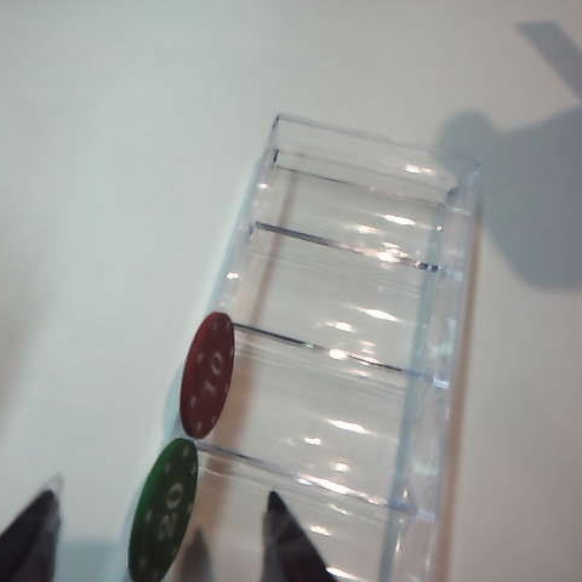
Prompt: Drag the green chip at (160, 520) horizontally toward the nearest side edge of the frame. Which of its sides is at the front, right or left?
Response: Left.

Prompt: Sorting the green chip at (160, 520) and the red chip at (211, 351) by pixel row counted from the top, smallest first, which ends up first in the list: the red chip at (211, 351) or the green chip at (160, 520)?
Response: The red chip.

